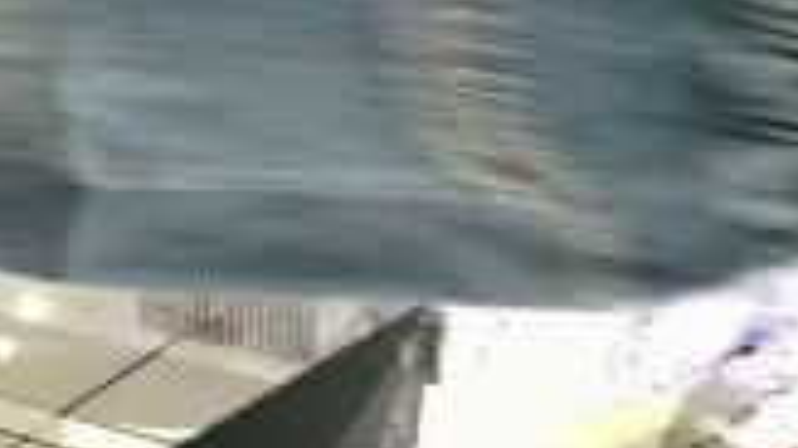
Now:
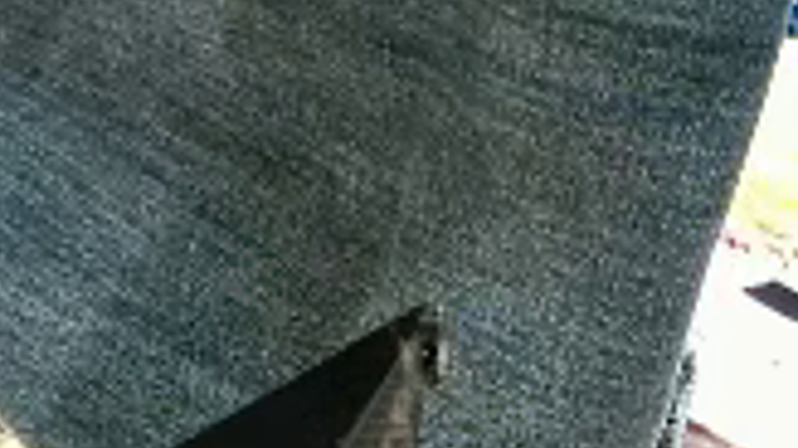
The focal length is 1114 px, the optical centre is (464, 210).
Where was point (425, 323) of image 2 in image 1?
on the gripper
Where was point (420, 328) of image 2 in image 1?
on the gripper
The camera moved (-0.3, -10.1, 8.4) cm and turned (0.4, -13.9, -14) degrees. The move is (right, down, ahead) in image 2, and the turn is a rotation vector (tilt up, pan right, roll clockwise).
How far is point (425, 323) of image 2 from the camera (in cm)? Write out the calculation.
In image 1: it moves with the camera, so can't triangulate
Depth by eye ≈ 16.1 cm
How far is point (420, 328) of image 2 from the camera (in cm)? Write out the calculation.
In image 1: it moves with the camera, so can't triangulate
Depth by eye ≈ 15.8 cm
